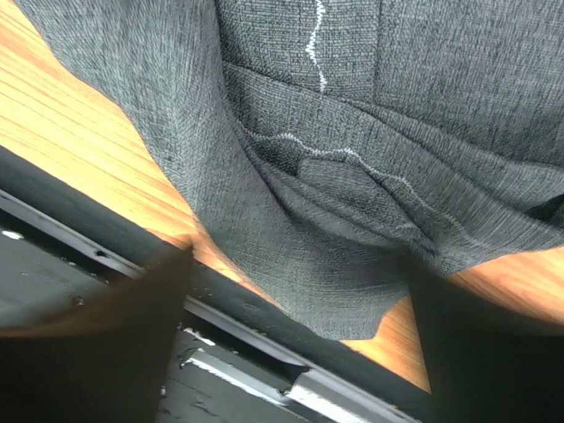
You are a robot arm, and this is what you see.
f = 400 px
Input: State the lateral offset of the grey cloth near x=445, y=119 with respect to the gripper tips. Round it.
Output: Right 5 centimeters.
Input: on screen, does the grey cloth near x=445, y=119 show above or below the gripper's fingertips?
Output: Above.
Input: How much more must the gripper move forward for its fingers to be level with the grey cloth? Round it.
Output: 3 centimeters.
